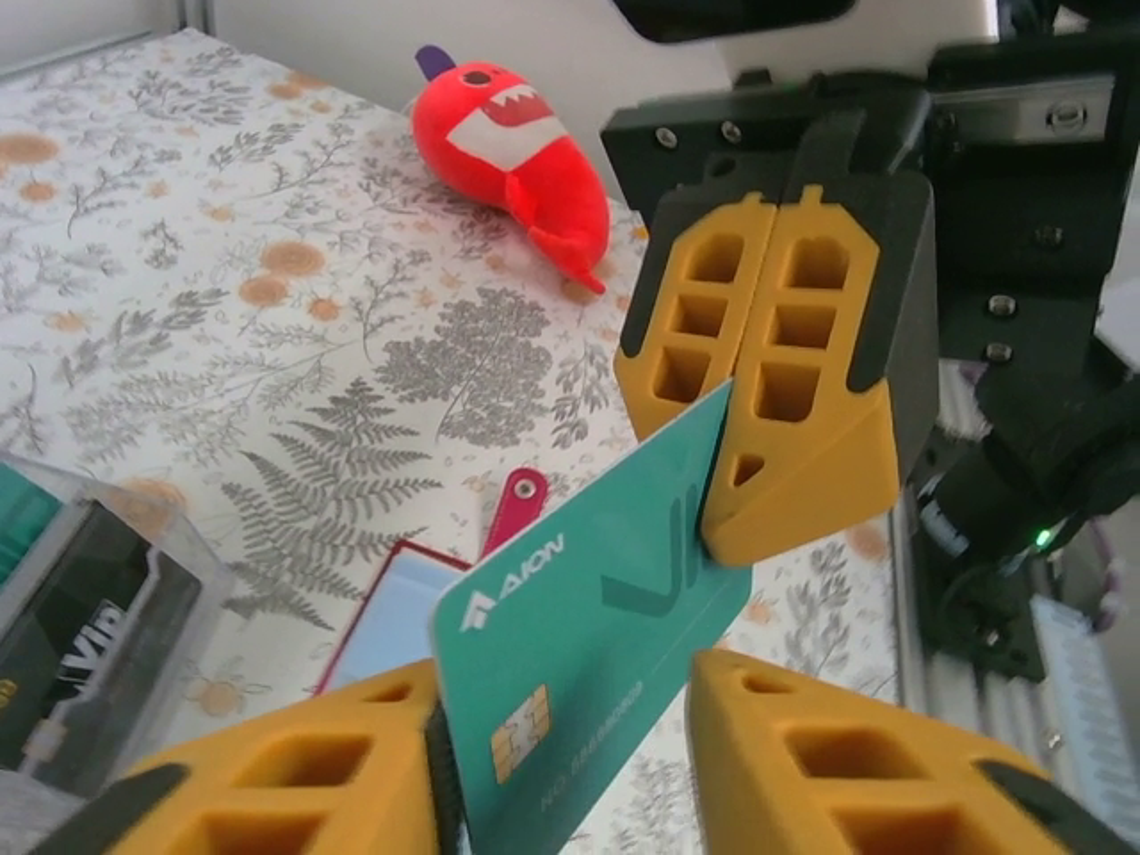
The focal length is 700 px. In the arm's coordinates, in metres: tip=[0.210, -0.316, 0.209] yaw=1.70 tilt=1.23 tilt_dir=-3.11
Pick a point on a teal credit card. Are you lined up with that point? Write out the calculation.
Teal credit card: pixel (567, 640)
Where the gripper would land, going straight down: (576, 688)
Offset right in the picture ~ -0.002 m
Offset up in the picture ~ 0.004 m
Picture right, in the arm's axes = (cos(yaw), sin(yaw)) = (cos(1.70), sin(1.70)) = (-0.129, 0.992)
Picture up, in the arm's axes = (-sin(yaw), cos(yaw)) = (-0.992, -0.129)
Move = offset right * picture right + offset up * picture up = -0.002 * (-0.129, 0.992) + 0.004 * (-0.992, -0.129) = (-0.004, -0.003) m
Goal = tip + move = (0.210, -0.316) + (-0.004, -0.003) = (0.206, -0.319) m
Length of the move = sqrt((-0.004)**2 + (-0.003)**2) = 0.005 m
Lined up (within 0.02 m)? 0.005 < 0.02, so yes
